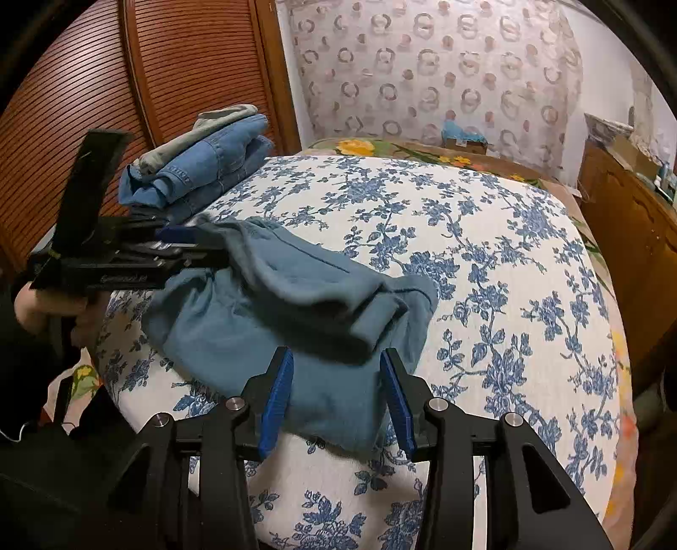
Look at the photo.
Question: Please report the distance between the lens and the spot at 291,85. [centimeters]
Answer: Roughly 176.5 cm.

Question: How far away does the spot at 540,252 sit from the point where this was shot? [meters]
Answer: Roughly 0.213 m.

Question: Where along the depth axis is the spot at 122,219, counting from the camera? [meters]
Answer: Roughly 0.177 m.

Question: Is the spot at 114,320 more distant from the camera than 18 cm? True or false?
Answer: True.

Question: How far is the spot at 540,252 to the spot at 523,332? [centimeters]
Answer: Roughly 11.2 cm.

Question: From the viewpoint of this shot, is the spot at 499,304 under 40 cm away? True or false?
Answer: True.

